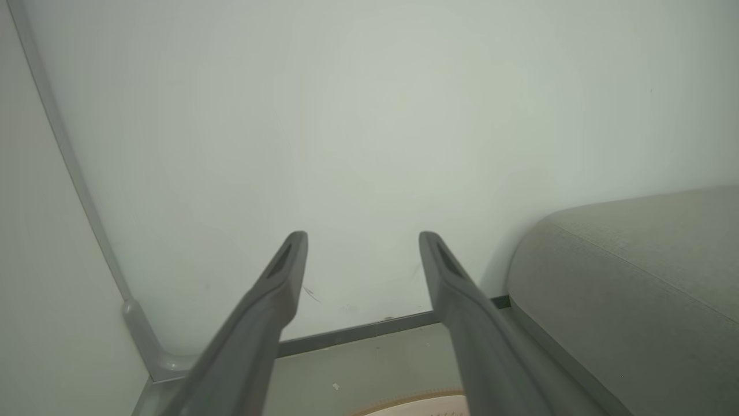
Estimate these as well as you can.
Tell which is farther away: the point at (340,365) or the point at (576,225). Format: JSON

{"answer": "point at (340,365)"}

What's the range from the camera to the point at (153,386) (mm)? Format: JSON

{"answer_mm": 549}

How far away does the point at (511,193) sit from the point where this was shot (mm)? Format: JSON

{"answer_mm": 675}

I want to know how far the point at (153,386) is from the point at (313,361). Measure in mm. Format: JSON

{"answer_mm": 332}

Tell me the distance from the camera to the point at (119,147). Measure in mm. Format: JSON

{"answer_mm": 446}

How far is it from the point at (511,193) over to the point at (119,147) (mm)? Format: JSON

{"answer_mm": 789}

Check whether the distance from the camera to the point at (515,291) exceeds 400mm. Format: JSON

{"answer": true}

